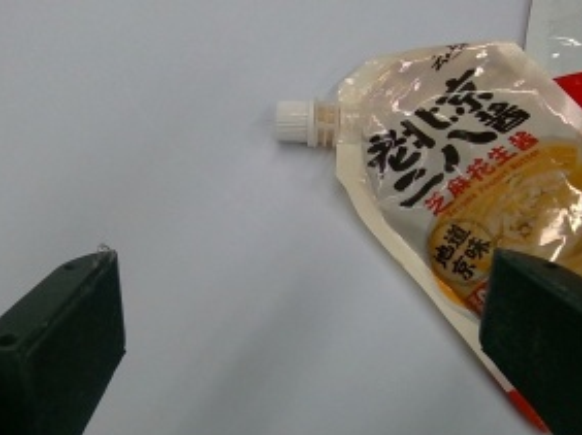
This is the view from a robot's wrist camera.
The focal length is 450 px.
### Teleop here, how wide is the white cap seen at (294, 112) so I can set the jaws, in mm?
17 mm

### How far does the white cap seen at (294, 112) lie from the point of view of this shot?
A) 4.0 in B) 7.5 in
B) 7.5 in

